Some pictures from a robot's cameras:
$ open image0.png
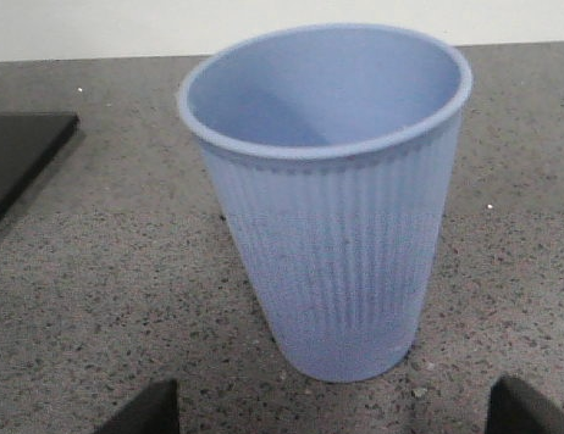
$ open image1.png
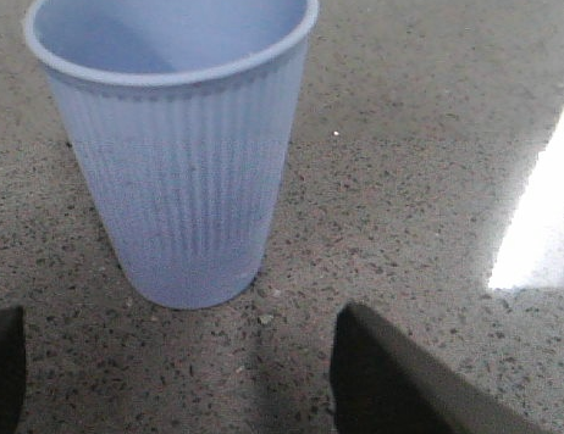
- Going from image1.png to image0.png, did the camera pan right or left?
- left
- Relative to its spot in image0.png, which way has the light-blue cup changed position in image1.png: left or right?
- left
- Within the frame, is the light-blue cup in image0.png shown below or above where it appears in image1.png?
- below
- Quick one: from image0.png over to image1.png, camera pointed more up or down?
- down
